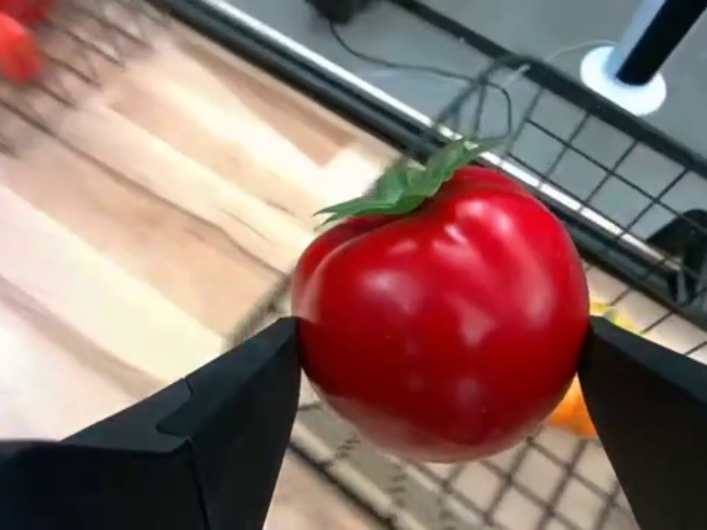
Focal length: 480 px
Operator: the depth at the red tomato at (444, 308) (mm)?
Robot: 86
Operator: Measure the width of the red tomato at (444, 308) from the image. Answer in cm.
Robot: 6.1
